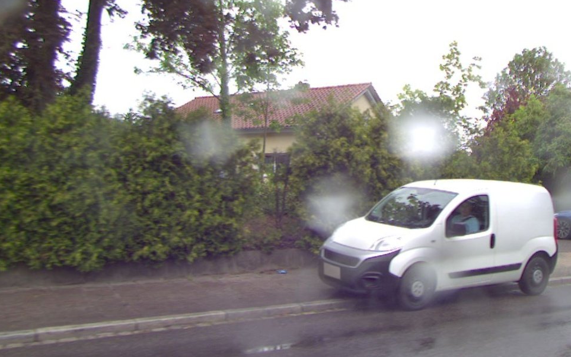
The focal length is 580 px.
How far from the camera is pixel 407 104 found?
14.2 meters

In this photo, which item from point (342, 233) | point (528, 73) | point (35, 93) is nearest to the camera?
point (342, 233)

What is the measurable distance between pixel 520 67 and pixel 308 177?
54.5 meters

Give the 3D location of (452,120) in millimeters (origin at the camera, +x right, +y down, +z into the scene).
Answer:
(4006, -1331, 13709)

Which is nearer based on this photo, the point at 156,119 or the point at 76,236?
the point at 76,236

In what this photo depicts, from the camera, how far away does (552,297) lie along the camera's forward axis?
856 cm

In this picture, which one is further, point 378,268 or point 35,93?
point 35,93

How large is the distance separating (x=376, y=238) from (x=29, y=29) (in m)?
6.24

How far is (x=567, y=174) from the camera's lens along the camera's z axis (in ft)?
70.2

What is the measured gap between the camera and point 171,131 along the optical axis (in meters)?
9.55

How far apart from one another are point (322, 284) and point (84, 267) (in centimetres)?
361

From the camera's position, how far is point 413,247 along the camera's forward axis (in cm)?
776

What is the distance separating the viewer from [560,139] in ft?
63.7

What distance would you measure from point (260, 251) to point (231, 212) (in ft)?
3.05

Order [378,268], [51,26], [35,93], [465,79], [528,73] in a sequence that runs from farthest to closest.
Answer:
[528,73]
[465,79]
[35,93]
[51,26]
[378,268]

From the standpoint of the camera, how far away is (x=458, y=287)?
9.19 meters

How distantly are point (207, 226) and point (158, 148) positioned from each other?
150 cm

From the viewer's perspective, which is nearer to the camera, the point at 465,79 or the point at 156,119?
the point at 156,119

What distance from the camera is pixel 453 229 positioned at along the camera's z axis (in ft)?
26.7

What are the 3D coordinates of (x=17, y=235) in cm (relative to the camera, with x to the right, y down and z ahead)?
(-378, 77, 855)

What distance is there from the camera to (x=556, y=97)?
813 inches

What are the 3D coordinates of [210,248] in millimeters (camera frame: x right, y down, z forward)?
(-1238, 1128, 9921)

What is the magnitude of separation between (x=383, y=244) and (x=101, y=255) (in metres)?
4.28
